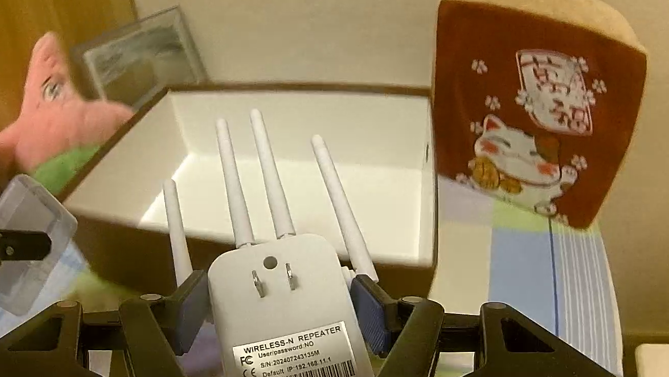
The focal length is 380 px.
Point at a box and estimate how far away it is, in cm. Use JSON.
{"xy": [371, 198], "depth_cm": 44.0}
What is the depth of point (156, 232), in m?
0.278
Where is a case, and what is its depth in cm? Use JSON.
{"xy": [49, 216], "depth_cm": 22.3}
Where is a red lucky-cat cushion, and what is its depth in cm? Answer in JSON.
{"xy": [532, 111], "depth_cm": 32.5}
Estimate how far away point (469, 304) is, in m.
0.317
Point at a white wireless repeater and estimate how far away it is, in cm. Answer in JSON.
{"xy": [282, 296], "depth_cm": 12.7}
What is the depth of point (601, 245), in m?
0.323
